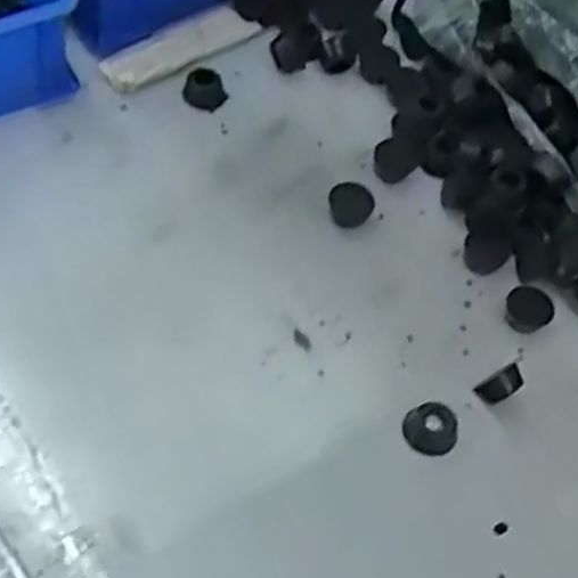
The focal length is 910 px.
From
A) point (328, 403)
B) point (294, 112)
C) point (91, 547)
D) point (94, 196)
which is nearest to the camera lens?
point (91, 547)

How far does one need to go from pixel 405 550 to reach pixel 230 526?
0.08 meters

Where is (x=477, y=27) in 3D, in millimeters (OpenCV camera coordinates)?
(106, -146, 538)

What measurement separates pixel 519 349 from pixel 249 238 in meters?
0.15

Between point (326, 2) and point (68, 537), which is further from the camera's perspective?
point (326, 2)

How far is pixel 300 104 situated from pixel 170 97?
0.251ft

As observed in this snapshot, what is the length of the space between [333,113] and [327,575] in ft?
0.93

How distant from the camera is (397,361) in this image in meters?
0.46

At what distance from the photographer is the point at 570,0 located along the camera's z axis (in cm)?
55.1

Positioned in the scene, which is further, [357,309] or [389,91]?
[389,91]

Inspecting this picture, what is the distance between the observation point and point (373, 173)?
534 millimetres

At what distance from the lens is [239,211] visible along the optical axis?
1.633 ft

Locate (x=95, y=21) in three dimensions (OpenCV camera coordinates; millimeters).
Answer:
(-110, -151, 535)

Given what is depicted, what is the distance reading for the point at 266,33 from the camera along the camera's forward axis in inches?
22.67

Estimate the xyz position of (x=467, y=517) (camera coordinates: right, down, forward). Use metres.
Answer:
(0.080, 0.102, 0.400)

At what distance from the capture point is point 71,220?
0.49 m

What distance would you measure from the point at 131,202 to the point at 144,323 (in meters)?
0.08

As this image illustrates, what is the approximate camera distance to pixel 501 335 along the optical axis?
47.9 centimetres

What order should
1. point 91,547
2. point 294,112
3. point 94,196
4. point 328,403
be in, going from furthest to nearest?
point 294,112 > point 94,196 > point 328,403 > point 91,547

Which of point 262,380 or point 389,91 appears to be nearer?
point 262,380

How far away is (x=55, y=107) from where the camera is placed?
52.5cm

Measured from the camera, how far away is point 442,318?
48.0 cm

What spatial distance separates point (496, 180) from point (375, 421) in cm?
16.0
